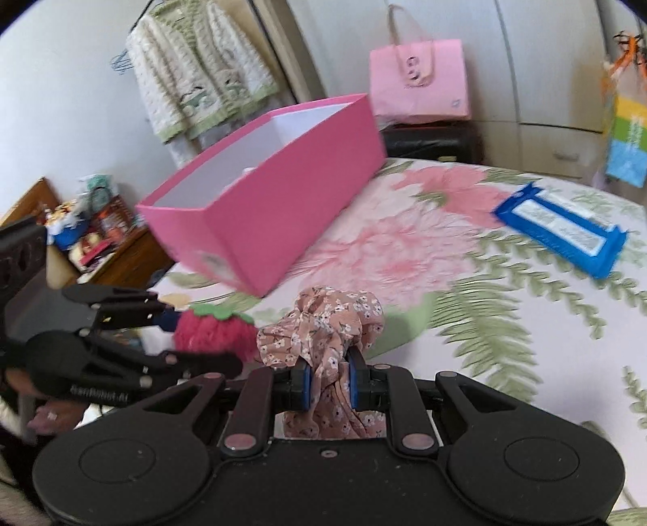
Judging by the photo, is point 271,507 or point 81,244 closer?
point 271,507

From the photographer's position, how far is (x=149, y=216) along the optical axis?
30.9 cm

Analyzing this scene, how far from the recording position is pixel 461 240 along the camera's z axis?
0.844ft

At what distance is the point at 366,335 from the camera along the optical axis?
0.477ft

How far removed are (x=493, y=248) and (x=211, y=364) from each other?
0.242 metres

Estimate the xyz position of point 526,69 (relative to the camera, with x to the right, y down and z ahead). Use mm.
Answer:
(609, -665, 584)

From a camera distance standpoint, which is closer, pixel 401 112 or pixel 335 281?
pixel 335 281

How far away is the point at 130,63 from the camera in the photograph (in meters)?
0.927

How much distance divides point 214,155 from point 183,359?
35.4 centimetres

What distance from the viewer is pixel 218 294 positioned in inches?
12.60

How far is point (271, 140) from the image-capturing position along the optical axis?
1.566ft

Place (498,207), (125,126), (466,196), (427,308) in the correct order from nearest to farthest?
(427,308), (498,207), (466,196), (125,126)

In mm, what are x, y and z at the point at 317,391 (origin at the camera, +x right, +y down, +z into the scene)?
(-4, 41, 113)

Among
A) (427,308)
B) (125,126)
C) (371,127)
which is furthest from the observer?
(125,126)

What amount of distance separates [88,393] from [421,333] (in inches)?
8.66

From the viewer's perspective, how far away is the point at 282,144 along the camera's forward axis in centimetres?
50.0

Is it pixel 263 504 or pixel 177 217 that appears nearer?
pixel 263 504

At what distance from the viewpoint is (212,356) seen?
0.176 meters

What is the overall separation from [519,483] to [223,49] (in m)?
1.429

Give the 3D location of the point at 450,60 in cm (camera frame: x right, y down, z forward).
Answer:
(35.2, -64.7, 62.7)

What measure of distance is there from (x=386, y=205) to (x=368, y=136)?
0.362 ft

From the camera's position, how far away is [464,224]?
0.885 ft

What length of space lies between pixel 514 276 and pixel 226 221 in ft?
0.785
